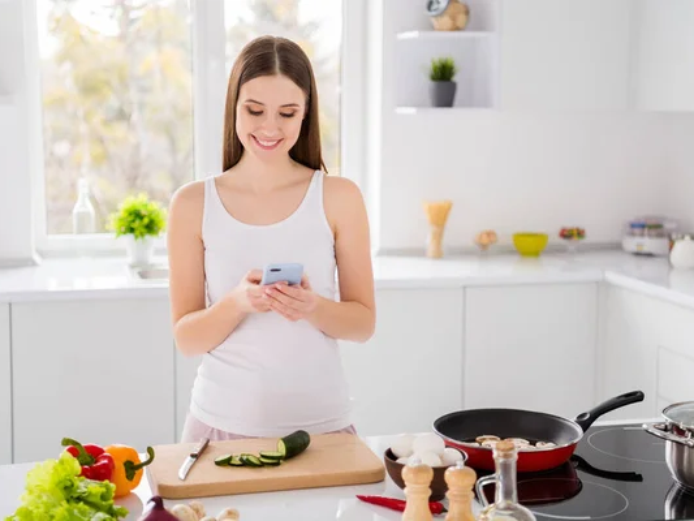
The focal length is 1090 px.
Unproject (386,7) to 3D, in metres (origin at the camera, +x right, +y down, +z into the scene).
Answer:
(0.14, -0.92, 3.97)

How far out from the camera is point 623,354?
11.9 ft

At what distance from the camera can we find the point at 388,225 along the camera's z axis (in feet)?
13.4

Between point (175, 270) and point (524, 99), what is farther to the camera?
point (524, 99)

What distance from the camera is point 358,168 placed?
13.7 ft

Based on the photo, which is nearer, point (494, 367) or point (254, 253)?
point (254, 253)

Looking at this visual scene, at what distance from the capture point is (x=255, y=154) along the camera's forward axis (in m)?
2.10

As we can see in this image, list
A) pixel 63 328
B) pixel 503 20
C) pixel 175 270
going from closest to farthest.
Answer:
1. pixel 175 270
2. pixel 63 328
3. pixel 503 20

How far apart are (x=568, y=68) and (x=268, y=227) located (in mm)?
2108

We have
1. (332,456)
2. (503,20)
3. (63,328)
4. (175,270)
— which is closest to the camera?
(332,456)

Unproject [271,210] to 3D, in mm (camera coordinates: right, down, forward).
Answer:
(-152, -101, 2199)

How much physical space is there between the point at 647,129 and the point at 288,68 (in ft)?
8.42

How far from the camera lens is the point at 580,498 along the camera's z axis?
5.38ft

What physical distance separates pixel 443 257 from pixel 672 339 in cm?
99

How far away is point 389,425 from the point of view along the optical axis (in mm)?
3567

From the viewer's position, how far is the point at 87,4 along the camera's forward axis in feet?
12.7

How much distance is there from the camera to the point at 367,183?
4176 millimetres

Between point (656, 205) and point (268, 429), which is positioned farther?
point (656, 205)

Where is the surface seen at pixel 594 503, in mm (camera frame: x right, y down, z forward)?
(367, 360, 1620)

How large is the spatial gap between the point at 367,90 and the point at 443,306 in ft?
3.34

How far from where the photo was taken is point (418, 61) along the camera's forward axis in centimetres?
404

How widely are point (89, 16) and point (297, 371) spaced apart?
2.22 metres

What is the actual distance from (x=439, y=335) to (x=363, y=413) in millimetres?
352
